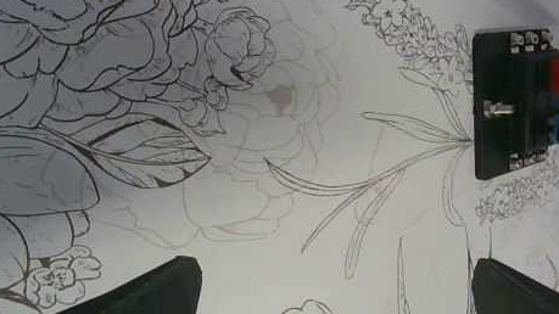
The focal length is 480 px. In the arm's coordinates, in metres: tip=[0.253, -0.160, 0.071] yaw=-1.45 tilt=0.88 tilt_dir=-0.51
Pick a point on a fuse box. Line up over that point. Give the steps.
Fuse box: at (512, 104)
Going straight down, the gripper lands at: (232, 226)
Offset right in the image ≈ 0.170 m
Offset up in the image ≈ 0.052 m
Image right, in the arm's axes = (cos(yaw), sin(yaw)) = (cos(-1.45), sin(-1.45)) = (0.121, -0.993)
Image up, in the arm's axes = (-sin(yaw), cos(yaw)) = (0.993, 0.121)
Move = offset right × image right + offset up × image up = 0.170 × (0.121, -0.993) + 0.052 × (0.993, 0.121) = (0.072, -0.163) m
New position = tip + move = (0.253, -0.160) + (0.072, -0.163) = (0.325, -0.323) m
Distance to move = √(0.072² + (-0.163)²) = 0.178 m
Lined up before the move (within 0.02 m)? 0.178 ≥ 0.02, so no
